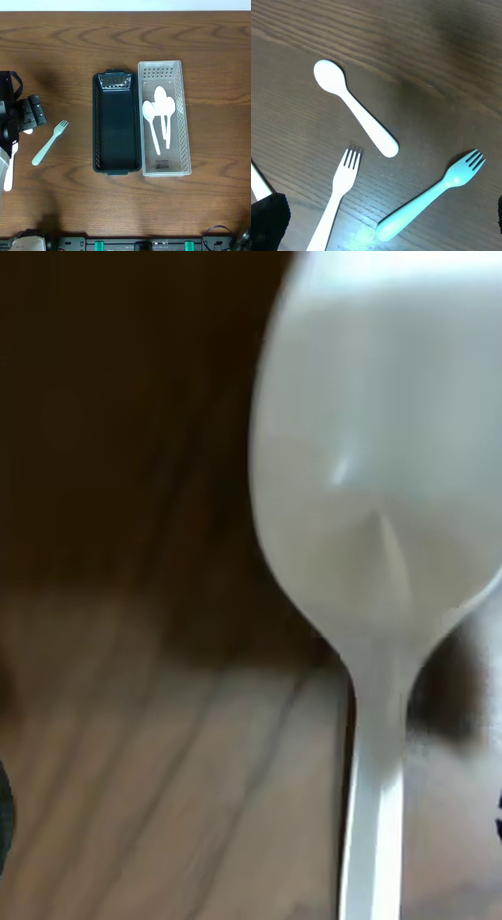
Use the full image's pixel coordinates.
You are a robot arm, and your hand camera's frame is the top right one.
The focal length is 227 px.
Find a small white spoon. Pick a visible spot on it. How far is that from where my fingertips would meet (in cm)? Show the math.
Where the fingertips would meet: pixel (388, 206), depth ≈ 9.5 cm
Small white spoon: pixel (358, 115), depth ≈ 29.0 cm
Forward = object depth − fingertip depth = 29.0 − 9.5 = 19.5 cm
Right of the fingertips ≈ -4.0 cm
Down from the fingertips ≈ -4.7 cm
Distance = √(forward² + right² + down²) = √(19.5² + (-4.0)² + (-4.7)²) = 20.5 cm
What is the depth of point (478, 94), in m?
0.285
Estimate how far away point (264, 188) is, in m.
0.285
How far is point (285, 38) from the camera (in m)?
0.312
